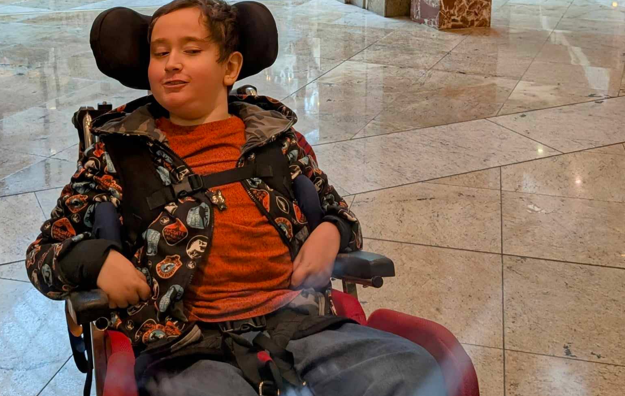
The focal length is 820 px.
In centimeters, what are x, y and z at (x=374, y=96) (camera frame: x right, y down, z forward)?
(42, -70, 564)

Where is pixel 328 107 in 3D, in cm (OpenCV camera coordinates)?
(10, -59, 535)

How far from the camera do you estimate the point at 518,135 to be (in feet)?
15.9

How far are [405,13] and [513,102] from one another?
3.52m

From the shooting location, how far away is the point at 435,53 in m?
7.02

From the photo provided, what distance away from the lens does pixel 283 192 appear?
2.04 meters

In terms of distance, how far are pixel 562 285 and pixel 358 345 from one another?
173cm

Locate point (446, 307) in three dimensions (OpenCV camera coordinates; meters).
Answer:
(0.49, 0.40, 3.01)

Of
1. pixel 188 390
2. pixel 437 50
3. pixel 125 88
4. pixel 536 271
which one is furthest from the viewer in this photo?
pixel 437 50

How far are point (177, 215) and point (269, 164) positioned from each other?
282mm

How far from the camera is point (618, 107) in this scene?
5.47 m

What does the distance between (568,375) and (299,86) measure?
3602mm

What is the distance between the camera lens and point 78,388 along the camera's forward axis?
8.34 feet

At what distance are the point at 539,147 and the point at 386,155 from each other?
90 cm

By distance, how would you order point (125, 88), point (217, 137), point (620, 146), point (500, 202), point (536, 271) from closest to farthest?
point (217, 137) → point (536, 271) → point (500, 202) → point (620, 146) → point (125, 88)

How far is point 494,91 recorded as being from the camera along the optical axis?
19.0 feet

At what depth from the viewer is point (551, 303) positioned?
120 inches

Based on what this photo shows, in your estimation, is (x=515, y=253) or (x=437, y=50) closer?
(x=515, y=253)

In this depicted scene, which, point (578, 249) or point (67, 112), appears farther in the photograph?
point (67, 112)

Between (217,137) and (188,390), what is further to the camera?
(217,137)

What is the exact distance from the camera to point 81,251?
1.78m

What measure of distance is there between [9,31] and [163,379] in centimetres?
680

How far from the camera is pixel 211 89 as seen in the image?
6.67 feet
